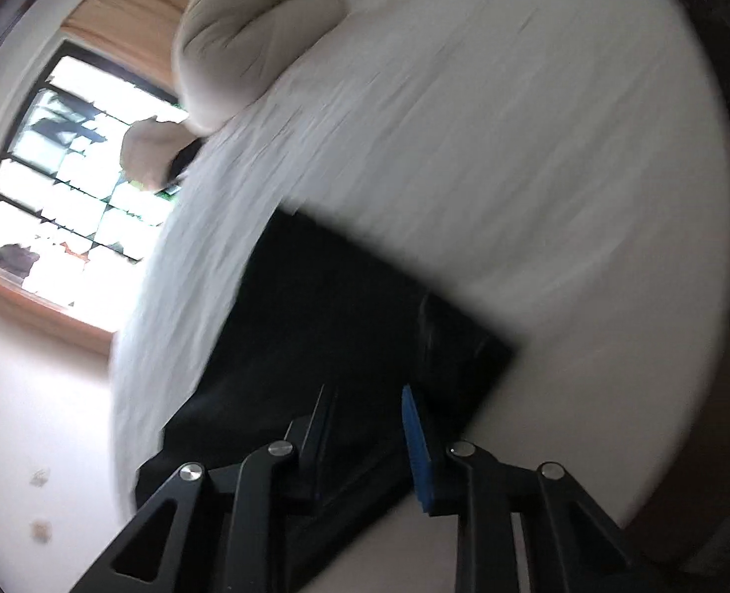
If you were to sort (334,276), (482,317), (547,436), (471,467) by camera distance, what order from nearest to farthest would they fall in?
(471,467)
(547,436)
(482,317)
(334,276)

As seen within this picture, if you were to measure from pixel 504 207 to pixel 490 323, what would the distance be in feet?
0.191

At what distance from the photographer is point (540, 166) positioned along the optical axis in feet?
0.413

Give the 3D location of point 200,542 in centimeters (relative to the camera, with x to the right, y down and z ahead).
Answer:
(-3.6, 5.2, 4.2)

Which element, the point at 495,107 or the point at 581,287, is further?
the point at 495,107

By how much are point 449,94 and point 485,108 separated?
45 millimetres

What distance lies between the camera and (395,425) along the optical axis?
0.129 meters

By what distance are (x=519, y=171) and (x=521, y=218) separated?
30mm

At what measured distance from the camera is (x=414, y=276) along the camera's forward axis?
0.152 meters

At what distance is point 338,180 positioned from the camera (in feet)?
0.764

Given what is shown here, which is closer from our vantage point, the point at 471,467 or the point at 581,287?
the point at 471,467

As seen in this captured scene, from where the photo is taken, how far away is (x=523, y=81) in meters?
0.149

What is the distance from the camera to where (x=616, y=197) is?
96 millimetres

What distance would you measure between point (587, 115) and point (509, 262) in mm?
106

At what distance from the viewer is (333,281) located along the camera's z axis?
0.178 m

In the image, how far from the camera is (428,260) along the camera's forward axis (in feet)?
0.491

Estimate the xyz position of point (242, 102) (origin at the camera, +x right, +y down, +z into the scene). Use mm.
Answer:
(-378, -599, 746)

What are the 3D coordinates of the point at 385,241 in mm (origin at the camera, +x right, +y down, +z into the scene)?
(12, -32, 173)

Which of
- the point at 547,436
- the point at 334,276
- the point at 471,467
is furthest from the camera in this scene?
the point at 334,276

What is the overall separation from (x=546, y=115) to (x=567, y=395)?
5.95 inches

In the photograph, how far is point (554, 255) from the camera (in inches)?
4.35

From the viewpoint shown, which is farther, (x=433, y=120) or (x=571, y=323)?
(x=433, y=120)

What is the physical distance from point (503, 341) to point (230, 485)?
0.108 metres
